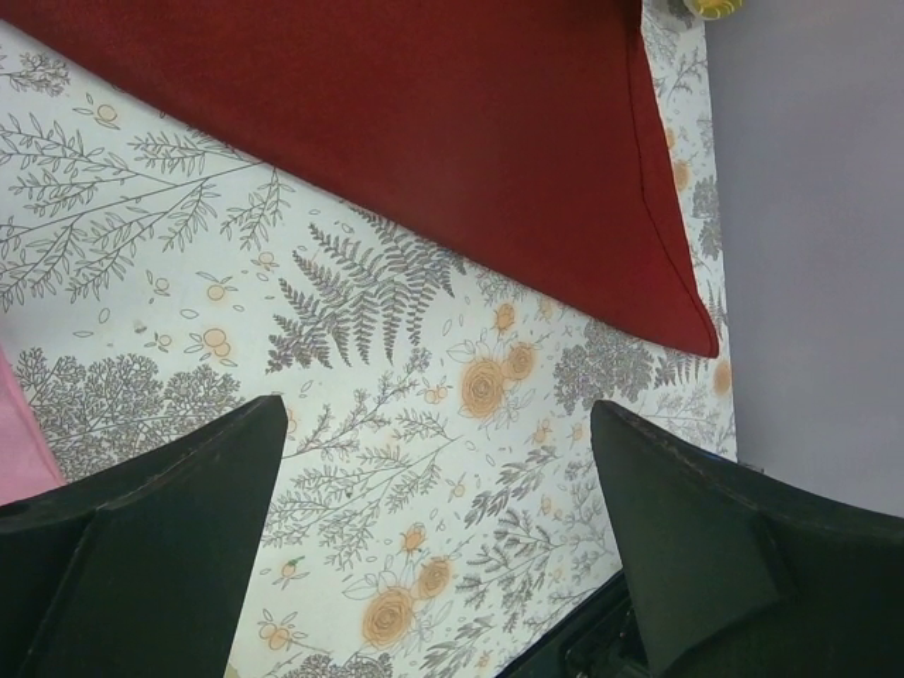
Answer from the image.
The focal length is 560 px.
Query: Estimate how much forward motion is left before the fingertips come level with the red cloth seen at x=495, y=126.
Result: about 0.295 m
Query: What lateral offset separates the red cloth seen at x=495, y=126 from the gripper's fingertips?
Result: 0.039 m right
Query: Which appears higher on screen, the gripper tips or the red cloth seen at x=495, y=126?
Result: the red cloth seen at x=495, y=126
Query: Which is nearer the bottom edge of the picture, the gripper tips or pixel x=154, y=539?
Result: pixel x=154, y=539
